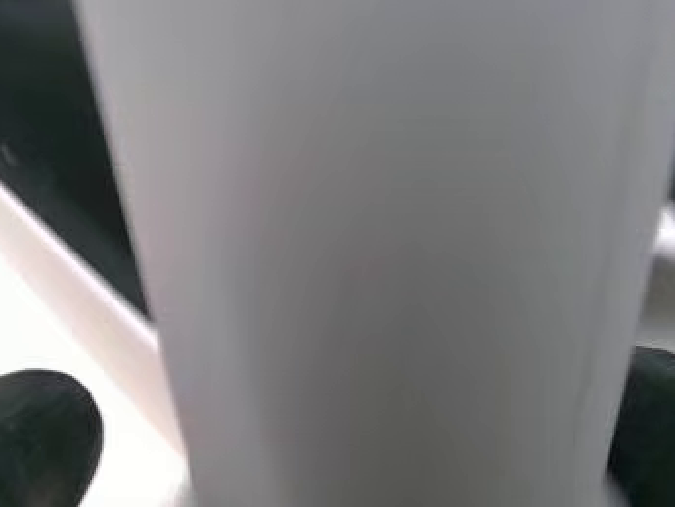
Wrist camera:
(1) How much extra distance from the camera does pixel 670,425 have compared with pixel 290,20 (inches)?
Solution: 1.2
(2) Pixel 198,429: less than 1 inch from camera?
Solution: no
(3) Distance of pixel 100,423 from the lens (inches)?
Solution: 3.7
(4) depth from camera for pixel 34,410
Use inches.
Solution: 3.1
(5) Measure how far pixel 648,382 and pixel 670,425 are from each other. Use inches.
Solution: 0.3
